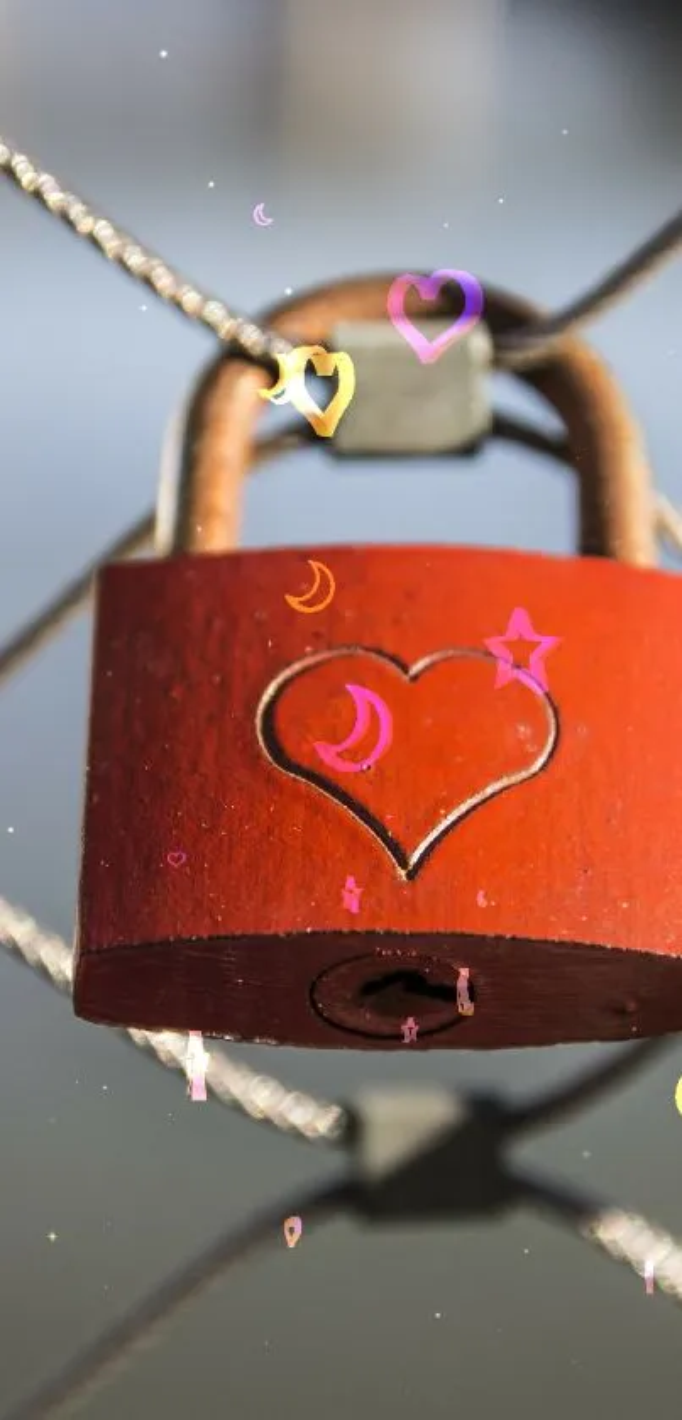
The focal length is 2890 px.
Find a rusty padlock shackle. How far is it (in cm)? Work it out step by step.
Location: (366, 300)
Opposite edges: (190, 408), (640, 439)
Apparent span = √((640 − 190)² + (439 − 408)²) = 451 px
Actual span ≈ 3.2 cm
Depth = focal length × actual span ÷ apparent span = 2890 × 3.2 ÷ 451 = 20.5 cm
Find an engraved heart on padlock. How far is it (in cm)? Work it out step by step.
Location: (425, 738)
Opposite edges: (256, 721), (554, 748)
Apparent span = √((554 − 256)² + (748 − 721)²) = 299 px
Actual span ≈ 1.9 cm
Depth = focal length × actual span ÷ apparent span = 2890 × 1.9 ÷ 299 = 18.4 cm
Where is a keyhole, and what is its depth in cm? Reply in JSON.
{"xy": [407, 996], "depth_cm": 19.7}
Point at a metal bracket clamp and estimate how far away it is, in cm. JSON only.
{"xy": [413, 391], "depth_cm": 20.1}
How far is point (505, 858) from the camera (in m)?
0.175
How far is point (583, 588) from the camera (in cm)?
18.6
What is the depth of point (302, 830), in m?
0.175
